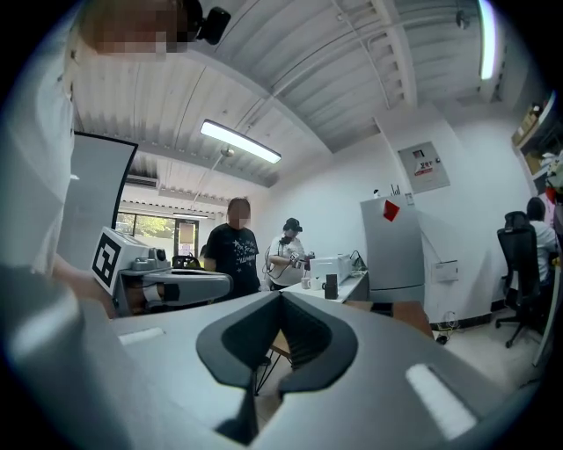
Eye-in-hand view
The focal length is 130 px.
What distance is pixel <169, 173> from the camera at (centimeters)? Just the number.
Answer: 236.1
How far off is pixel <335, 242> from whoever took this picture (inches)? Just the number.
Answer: 78.4
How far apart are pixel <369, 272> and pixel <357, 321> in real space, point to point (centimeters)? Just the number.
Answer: 130.7
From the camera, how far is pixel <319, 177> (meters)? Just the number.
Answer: 2.286
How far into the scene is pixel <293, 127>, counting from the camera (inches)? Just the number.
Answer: 69.9
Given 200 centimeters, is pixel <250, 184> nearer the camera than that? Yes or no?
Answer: No.
